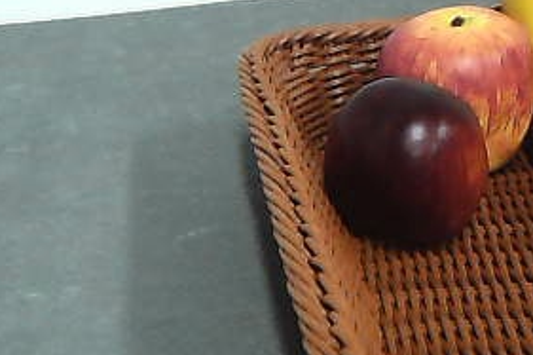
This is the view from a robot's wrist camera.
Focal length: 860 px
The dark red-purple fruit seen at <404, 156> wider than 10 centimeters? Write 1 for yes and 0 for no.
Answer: 0
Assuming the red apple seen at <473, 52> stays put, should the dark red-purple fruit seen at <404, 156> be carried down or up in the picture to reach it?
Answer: up
